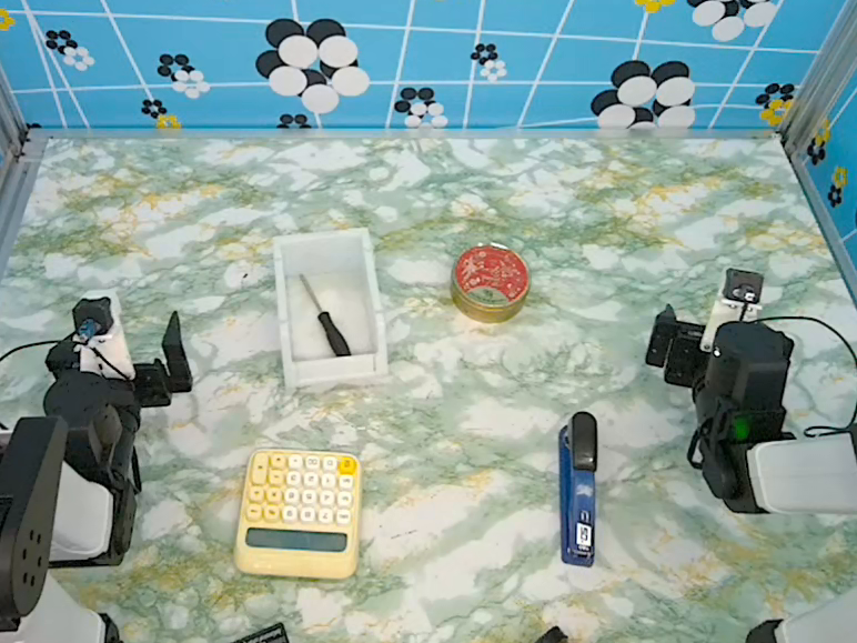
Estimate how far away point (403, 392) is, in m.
0.965
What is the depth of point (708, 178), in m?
1.177
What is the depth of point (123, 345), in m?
0.803
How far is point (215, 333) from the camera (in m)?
1.014
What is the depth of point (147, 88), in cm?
121.4
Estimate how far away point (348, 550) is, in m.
0.829
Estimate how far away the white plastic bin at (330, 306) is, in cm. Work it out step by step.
Edges: (283, 310), (378, 301)
Physical span ≈ 12.4 cm
Span in pixels = √((378 − 283)² + (310 − 301)²) = 95 px
Focal length ≈ 820 px
Distance from the camera = focal length × physical span / span in pixels = 820 × 12.4 / 95 = 107.0 cm
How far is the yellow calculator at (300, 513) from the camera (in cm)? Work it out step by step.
Edges: (240, 509), (361, 517)
Physical span ≈ 12.7 cm
Span in pixels = √((361 − 240)² + (517 − 509)²) = 121 px
Distance from the camera = focal length × physical span / span in pixels = 820 × 12.7 / 121 = 86.1 cm
